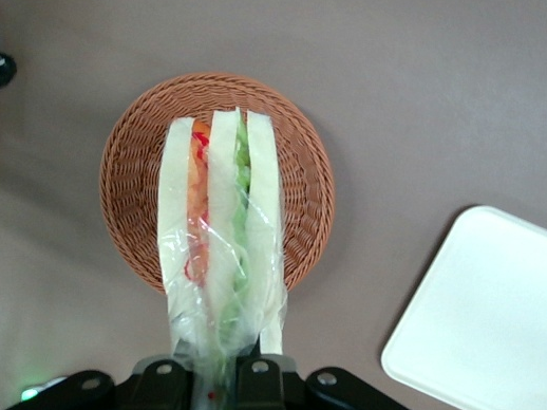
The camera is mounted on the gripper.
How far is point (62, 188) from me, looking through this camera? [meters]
0.582 m.
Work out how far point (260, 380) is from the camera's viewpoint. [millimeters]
110 mm.
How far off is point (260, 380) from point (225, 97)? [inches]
16.7 in.
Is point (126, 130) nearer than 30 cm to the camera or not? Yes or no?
No.
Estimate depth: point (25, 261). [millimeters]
619 mm.
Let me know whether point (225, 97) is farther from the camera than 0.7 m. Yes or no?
No.
